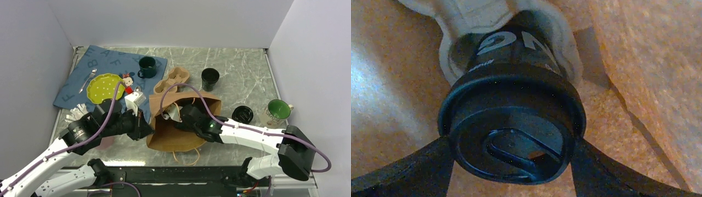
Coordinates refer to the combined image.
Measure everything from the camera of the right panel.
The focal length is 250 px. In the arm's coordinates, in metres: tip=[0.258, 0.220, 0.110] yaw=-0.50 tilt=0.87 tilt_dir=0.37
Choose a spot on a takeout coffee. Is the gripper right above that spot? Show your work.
Takeout coffee: pixel (513, 127)
Spot straight below the gripper: (512, 137)
Offset right in the image ≈ -0.011 m
Offset up in the image ≈ 0.013 m
Image right, in the arm's axes = (cos(yaw), sin(yaw)) = (cos(-0.50), sin(-0.50)) = (0.878, -0.479)
Image up, in the arm's axes = (-sin(yaw), cos(yaw)) = (0.479, 0.878)
Move = offset right × image right + offset up × image up = -0.011 × (0.878, -0.479) + 0.013 × (0.479, 0.878) = (-0.003, 0.017) m
Target = tip + move = (0.258, 0.220) + (-0.003, 0.017) = (0.255, 0.237) m
Length of the move = √((-0.003)² + 0.017²) = 0.017 m
Lined up (within 0.02 m)? 0.017 < 0.02, so yes
